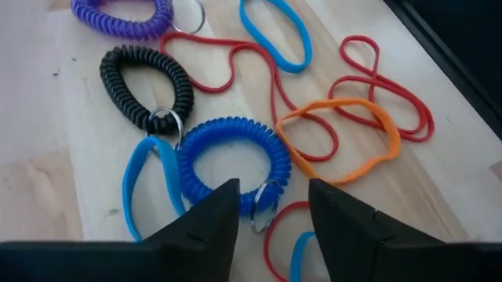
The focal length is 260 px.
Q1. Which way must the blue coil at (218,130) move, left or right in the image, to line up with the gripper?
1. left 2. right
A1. 2

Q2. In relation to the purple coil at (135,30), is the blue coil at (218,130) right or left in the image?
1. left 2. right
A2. 2

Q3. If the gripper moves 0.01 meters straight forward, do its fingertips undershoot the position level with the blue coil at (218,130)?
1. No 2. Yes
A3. 2

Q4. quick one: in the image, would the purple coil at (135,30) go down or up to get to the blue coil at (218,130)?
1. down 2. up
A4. 1

